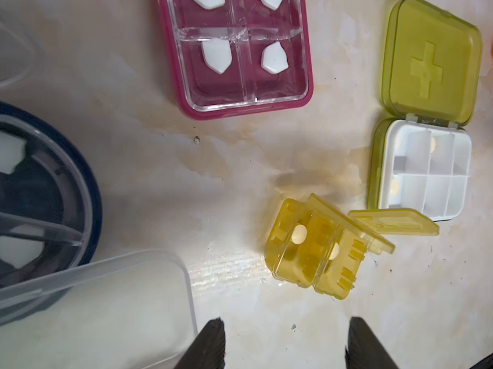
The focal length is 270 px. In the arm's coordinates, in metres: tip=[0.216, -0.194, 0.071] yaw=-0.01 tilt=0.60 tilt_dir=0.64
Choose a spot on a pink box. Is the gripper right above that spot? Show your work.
Pink box: at (240, 92)
Spot straight below the gripper: (227, 272)
Error right in the picture ~ 0.005 m
Error up in the picture ~ 0.087 m
Picture right, in the arm's axes = (cos(yaw), sin(yaw)) = (cos(-0.01), sin(-0.01)) = (1.000, -0.010)
Picture up, in the arm's axes = (-sin(yaw), cos(yaw)) = (0.010, 1.000)
Move = error right * picture right + error up * picture up = 0.005 * (1.000, -0.010) + 0.087 * (0.010, 1.000) = (0.006, 0.087) m
Goal = tip + move = (0.216, -0.194) + (0.006, 0.087) = (0.222, -0.107) m
Length of the move = sqrt(0.006**2 + 0.087**2) = 0.087 m
Lined up (within 0.02 m)? 0.087 >= 0.02, so no
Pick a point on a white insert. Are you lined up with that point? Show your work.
White insert: at (424, 177)
Spot straight below the gripper: (227, 272)
Error right in the picture ~ 0.138 m
Error up in the picture ~ 0.043 m
Picture right, in the arm's axes = (cos(yaw), sin(yaw)) = (cos(-0.01), sin(-0.01)) = (1.000, -0.010)
Picture up, in the arm's axes = (-sin(yaw), cos(yaw)) = (0.010, 1.000)
Move = error right * picture right + error up * picture up = 0.138 * (1.000, -0.010) + 0.043 * (0.010, 1.000) = (0.138, 0.042) m
Goal = tip + move = (0.216, -0.194) + (0.138, 0.042) = (0.354, -0.152) m
Length of the move = sqrt(0.138**2 + 0.042**2) = 0.144 m
Lined up (within 0.02 m)? 0.144 >= 0.02, so no
